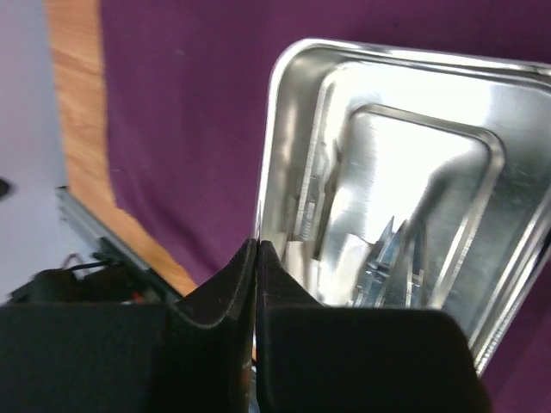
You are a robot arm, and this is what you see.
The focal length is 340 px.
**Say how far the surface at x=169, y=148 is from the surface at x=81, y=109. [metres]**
Around 0.257 metres, point to point.

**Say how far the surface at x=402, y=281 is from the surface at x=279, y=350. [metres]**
Around 0.217 metres, point to point.

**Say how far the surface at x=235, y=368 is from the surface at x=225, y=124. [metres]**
Around 0.268 metres, point to point.

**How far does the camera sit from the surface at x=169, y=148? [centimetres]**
Depth: 37.5 centimetres.

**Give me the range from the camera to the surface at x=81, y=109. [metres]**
Maybe 0.527 metres.

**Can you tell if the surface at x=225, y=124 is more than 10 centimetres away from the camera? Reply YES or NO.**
YES

